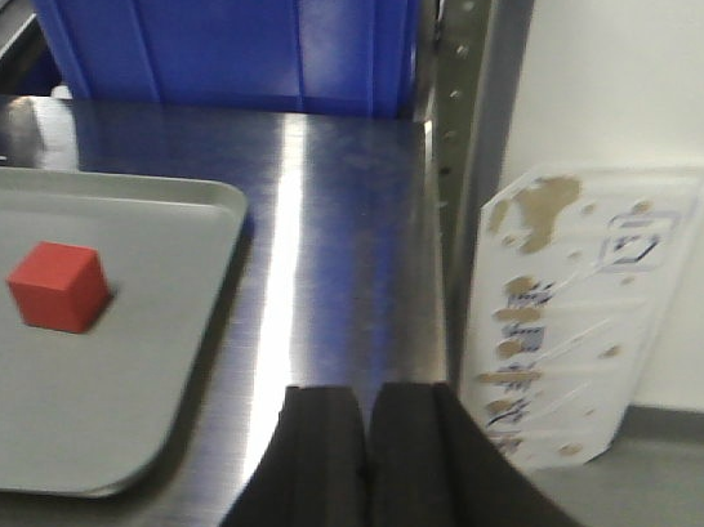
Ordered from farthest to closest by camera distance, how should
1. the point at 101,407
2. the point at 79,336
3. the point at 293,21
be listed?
the point at 293,21 > the point at 79,336 > the point at 101,407

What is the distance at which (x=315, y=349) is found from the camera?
0.36 meters

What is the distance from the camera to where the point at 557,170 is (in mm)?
831

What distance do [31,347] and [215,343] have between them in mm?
100

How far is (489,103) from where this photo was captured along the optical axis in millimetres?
871

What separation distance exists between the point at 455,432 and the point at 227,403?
0.25 meters

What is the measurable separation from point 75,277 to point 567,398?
0.96m

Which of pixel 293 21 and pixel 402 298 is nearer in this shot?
pixel 402 298

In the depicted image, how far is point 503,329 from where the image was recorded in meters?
1.00

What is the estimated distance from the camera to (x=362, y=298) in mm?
398

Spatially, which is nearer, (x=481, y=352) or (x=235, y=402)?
(x=235, y=402)

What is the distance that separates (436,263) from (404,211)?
62 mm

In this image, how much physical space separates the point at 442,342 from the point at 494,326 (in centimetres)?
65.1

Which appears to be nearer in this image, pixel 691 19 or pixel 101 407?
pixel 101 407

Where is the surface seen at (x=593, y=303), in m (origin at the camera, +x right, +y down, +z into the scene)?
(0.371, 0.061, 0.981)

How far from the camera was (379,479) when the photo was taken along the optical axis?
89mm

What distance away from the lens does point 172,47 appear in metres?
0.57

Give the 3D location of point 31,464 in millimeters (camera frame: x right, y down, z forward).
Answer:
(-148, 93, 305)

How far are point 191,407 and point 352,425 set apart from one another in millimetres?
248

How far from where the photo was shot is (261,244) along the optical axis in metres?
0.44

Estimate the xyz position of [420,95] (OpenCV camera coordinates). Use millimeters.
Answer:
(67, -163, 621)

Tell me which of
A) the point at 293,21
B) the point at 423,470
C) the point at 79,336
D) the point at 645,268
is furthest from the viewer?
the point at 645,268

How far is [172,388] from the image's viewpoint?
0.34 metres
